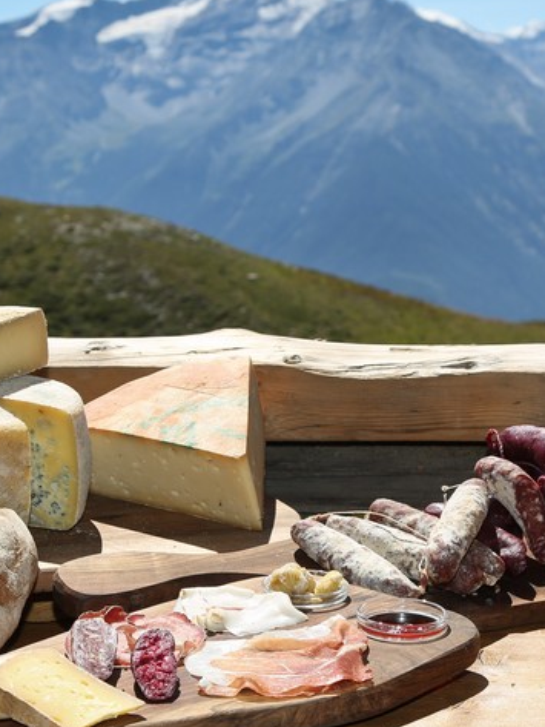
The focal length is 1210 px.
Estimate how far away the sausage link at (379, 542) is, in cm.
231.1
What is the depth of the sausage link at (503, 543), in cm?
232.6
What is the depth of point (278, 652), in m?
1.812
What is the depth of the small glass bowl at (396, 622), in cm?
197.2
